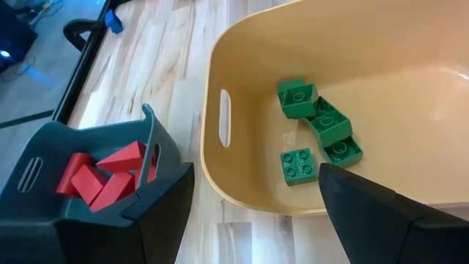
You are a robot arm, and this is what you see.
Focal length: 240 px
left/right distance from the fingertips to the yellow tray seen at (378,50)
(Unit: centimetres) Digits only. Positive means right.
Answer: 14.5
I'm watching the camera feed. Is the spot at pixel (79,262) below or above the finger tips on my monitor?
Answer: below
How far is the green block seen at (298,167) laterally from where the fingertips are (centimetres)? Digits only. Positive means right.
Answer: 5.4
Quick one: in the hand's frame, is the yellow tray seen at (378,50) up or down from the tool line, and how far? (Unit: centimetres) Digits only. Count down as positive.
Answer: -5.4
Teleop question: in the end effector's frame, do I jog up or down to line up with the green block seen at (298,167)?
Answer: down
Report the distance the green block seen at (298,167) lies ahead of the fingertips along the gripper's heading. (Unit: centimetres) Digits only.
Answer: 12.6
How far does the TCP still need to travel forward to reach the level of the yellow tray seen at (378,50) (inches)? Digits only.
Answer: 7.0
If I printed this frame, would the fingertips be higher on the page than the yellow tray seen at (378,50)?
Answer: no
